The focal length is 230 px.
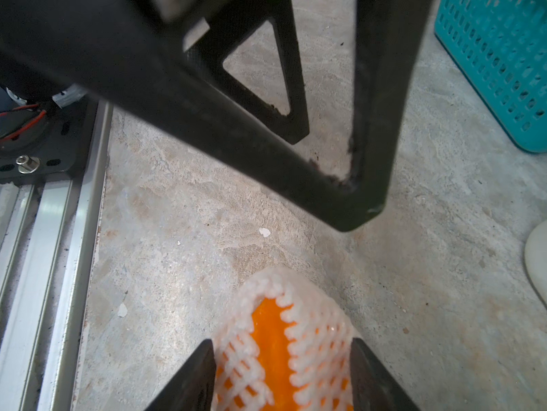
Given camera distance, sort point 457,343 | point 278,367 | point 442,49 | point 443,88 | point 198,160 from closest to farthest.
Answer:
point 278,367 < point 457,343 < point 198,160 < point 443,88 < point 442,49

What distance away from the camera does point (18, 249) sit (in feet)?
0.59

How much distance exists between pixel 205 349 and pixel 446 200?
215mm

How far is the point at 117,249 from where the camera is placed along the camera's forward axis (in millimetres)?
180

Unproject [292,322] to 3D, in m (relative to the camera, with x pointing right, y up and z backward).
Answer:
(0.008, -0.043, -0.088)

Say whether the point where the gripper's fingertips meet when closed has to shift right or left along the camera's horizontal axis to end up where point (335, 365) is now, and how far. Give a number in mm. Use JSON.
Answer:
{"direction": "right", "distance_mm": 22}

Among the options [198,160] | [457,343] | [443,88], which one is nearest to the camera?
[457,343]

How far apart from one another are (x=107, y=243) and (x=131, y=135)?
103 mm

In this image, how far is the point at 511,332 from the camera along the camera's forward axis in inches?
5.95

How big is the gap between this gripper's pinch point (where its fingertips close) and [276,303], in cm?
1.8

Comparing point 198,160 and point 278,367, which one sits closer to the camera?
point 278,367

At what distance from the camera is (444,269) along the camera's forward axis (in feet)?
0.56

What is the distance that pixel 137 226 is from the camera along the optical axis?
18.9 centimetres

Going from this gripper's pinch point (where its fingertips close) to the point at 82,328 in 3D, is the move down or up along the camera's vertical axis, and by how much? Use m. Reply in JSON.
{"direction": "down", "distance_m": 0.023}

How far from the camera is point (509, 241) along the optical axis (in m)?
0.18

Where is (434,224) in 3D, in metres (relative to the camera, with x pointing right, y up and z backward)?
(0.134, -0.015, -0.187)

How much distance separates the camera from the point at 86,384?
141 mm

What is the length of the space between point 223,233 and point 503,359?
8.28 inches

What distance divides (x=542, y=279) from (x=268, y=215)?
0.20 metres

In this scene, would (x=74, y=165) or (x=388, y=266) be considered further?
(x=74, y=165)

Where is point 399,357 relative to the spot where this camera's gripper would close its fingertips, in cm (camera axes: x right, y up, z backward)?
(8.0, -3.8, -5.3)

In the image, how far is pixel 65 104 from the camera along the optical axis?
22.9cm

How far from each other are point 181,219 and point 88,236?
0.07 m

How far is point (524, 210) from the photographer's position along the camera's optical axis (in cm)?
19.2

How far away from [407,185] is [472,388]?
14.1 centimetres

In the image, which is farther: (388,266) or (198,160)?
(198,160)

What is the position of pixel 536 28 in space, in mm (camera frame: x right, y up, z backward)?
(204, 127, -181)
